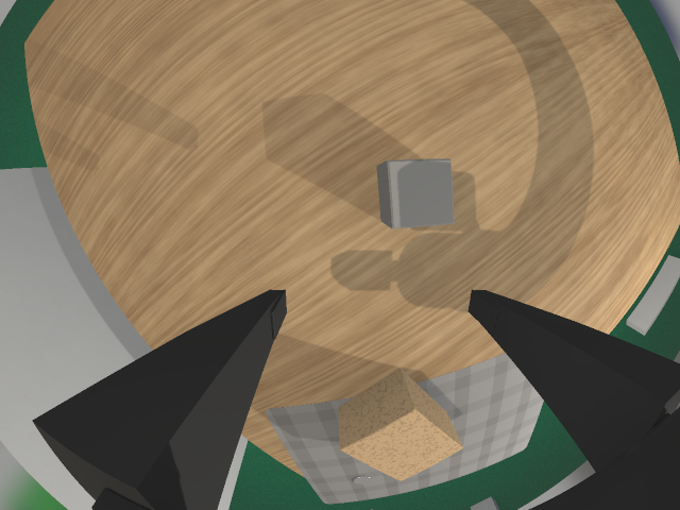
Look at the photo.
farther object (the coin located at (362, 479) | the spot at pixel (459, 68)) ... The coin located at (362, 479)
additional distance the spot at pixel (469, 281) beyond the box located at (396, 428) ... 3.1 cm
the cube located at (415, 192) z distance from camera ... 15.7 cm
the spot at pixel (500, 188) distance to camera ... 19.9 cm
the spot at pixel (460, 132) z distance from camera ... 18.7 cm
